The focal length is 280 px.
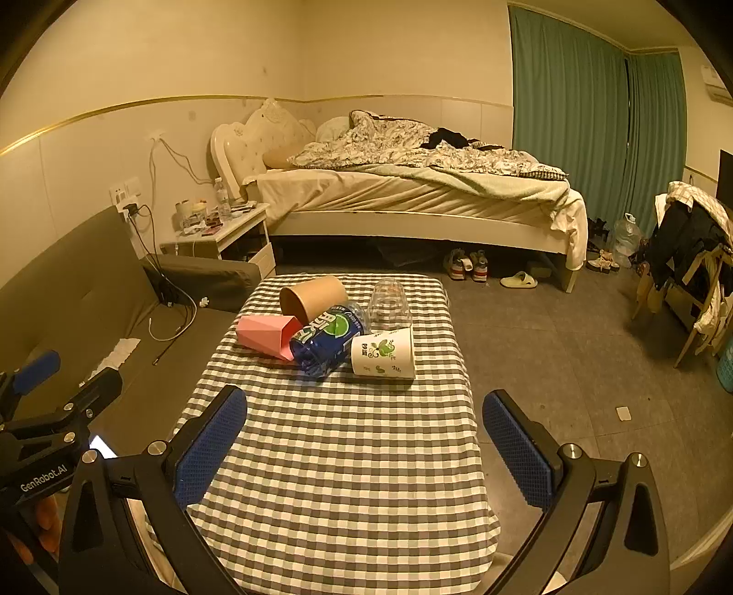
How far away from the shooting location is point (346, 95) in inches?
86.85

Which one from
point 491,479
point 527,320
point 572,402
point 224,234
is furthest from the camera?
point 527,320

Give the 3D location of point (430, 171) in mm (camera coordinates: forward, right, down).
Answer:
(1262, 321, -674)

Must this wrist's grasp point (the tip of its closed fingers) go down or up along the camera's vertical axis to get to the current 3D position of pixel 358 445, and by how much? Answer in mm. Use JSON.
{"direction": "down", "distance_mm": 124}

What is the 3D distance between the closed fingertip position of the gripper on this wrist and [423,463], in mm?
212

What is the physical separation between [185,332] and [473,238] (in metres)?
1.35

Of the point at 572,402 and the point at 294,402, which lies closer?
the point at 294,402

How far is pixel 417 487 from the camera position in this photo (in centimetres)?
25.3

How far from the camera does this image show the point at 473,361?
105.8 cm

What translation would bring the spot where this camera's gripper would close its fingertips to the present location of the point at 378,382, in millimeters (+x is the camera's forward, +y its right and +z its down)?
(249, 16, 66)

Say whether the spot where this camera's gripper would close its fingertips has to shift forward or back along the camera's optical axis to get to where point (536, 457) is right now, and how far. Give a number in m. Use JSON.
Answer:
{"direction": "back", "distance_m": 0.063}

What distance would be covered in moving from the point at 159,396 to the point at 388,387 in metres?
0.63

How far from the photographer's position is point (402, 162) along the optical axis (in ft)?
4.36

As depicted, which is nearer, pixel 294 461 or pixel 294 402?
pixel 294 461

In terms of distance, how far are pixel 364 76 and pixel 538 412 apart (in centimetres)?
296.4

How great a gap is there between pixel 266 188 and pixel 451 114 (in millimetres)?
1962

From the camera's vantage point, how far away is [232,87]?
126.6 centimetres

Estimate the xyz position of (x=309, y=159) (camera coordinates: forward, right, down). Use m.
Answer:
(1.445, -0.323, -0.855)

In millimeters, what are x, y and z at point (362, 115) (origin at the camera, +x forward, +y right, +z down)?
(1661, -28, -1360)

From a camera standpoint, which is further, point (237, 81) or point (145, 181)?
point (237, 81)

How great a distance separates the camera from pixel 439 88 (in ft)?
6.62

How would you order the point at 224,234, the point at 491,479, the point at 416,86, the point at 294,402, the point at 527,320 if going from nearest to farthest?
the point at 294,402 < the point at 491,479 < the point at 224,234 < the point at 527,320 < the point at 416,86

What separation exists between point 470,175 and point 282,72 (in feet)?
6.51

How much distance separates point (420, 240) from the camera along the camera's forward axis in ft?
5.66

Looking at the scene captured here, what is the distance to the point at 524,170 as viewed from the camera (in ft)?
3.79

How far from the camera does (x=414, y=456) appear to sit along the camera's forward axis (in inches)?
11.21

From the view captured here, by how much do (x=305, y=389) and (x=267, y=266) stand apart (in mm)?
1230
